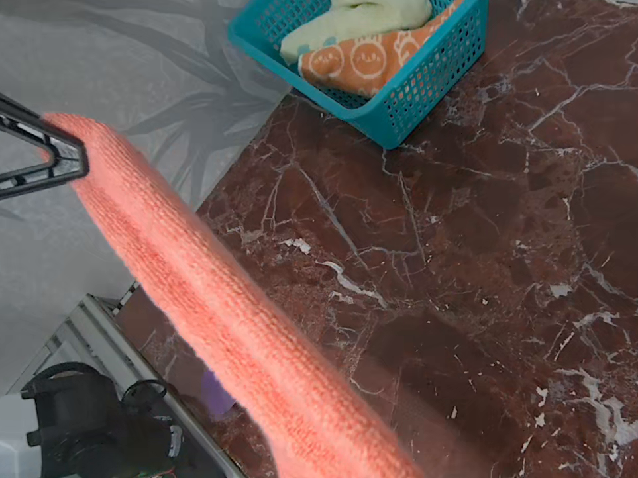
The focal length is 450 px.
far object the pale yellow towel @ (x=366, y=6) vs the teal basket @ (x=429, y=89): the pale yellow towel
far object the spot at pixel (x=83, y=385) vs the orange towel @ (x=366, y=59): the orange towel @ (x=366, y=59)
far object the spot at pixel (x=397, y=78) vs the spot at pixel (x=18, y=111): the spot at pixel (x=397, y=78)
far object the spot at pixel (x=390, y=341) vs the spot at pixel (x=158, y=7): the spot at pixel (x=158, y=7)
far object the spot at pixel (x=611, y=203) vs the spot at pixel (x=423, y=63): the spot at pixel (x=423, y=63)
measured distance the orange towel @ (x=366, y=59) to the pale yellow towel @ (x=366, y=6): 92 mm
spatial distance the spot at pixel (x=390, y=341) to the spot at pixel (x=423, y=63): 298 mm
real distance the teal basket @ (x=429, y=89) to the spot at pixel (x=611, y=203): 267 mm
